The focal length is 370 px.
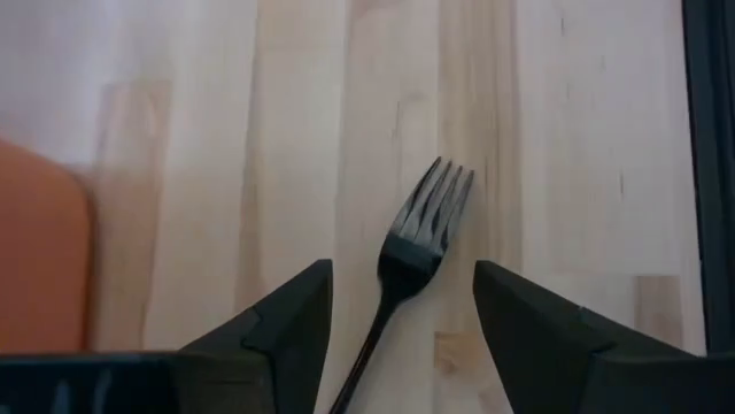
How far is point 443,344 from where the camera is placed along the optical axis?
152 mm

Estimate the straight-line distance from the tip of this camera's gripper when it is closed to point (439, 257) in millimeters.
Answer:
45

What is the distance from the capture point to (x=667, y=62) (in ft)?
0.497

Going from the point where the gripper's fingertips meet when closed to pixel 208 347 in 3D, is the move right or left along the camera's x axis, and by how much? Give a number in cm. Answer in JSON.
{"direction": "left", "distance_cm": 3.6}

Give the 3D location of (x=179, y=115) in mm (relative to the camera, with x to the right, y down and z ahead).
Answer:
(-97, -48, 187)

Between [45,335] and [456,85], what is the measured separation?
0.205m

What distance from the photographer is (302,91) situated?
6.99 inches

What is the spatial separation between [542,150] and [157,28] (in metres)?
0.203

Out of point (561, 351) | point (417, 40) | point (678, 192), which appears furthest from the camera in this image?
point (417, 40)

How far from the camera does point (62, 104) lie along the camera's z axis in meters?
0.201

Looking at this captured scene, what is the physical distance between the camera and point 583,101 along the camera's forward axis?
0.155 meters

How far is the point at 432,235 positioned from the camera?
15.3cm

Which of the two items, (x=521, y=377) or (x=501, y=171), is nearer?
(x=521, y=377)

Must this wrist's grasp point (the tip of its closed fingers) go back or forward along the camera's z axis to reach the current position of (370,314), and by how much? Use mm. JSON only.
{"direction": "forward", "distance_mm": 50}

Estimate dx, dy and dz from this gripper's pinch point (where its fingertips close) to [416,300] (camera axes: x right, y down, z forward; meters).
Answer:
(0.009, 0.019, 0.047)

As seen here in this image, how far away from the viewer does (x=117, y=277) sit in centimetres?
18.2

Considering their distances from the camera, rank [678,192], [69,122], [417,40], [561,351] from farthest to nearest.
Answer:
1. [69,122]
2. [417,40]
3. [678,192]
4. [561,351]

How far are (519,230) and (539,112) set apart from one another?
0.052m

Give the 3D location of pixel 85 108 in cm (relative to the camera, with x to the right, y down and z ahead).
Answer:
(-15.3, -5.5, 19.8)

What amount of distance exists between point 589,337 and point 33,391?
75mm

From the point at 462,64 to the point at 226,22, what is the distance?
0.121 m

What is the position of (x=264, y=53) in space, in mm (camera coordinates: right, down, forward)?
(-53, -78, 183)

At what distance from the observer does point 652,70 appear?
0.152m

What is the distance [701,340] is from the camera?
13.7 centimetres

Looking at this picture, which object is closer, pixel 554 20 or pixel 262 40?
pixel 554 20

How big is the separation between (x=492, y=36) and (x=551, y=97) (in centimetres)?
3.8
